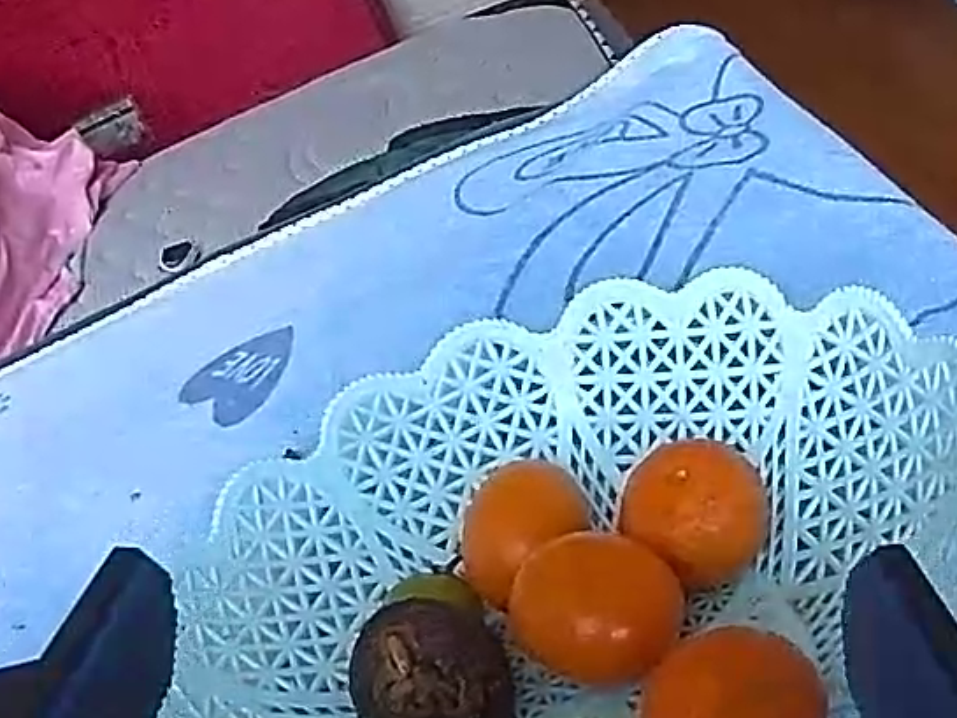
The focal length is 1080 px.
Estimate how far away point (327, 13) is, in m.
3.08
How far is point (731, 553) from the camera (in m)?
0.26
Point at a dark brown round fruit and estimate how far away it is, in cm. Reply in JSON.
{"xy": [434, 676], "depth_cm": 23.9}
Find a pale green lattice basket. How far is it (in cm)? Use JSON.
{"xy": [689, 330], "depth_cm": 30.7}
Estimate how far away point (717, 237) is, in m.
0.42
